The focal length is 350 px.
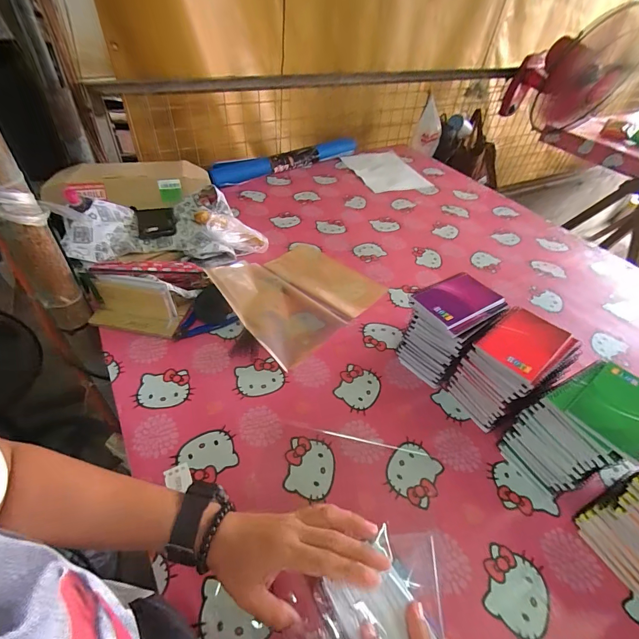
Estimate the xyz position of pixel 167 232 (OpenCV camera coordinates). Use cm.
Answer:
(-34.3, -19.3, 78.7)

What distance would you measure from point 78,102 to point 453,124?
131.4 centimetres

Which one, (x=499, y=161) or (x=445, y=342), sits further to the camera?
(x=499, y=161)

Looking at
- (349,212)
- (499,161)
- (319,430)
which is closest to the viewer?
(319,430)

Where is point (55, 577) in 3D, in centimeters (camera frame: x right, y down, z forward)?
(-14.6, 14.3, 18.7)

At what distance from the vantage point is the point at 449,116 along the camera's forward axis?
1.54 m

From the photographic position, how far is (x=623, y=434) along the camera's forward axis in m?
0.40

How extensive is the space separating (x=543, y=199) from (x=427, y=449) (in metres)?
2.26

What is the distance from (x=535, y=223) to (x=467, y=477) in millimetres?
858

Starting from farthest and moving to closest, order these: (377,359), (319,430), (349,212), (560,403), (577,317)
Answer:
(349,212)
(577,317)
(377,359)
(319,430)
(560,403)

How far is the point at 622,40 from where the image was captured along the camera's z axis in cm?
129.1

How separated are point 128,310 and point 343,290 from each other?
43.5 centimetres

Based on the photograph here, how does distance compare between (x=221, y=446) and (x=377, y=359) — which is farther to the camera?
(x=377, y=359)

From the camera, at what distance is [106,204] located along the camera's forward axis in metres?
0.80

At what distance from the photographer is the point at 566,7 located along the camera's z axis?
70.91 inches

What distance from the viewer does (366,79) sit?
127.0cm

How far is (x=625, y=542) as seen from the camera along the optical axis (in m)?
0.41

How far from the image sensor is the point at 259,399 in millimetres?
560

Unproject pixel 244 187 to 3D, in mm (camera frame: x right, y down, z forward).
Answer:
(-232, -403, 1086)

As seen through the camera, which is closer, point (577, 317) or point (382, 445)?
point (382, 445)

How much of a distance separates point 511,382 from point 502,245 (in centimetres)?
61.0

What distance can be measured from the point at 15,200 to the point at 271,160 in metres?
0.79

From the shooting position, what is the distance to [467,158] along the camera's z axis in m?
1.67
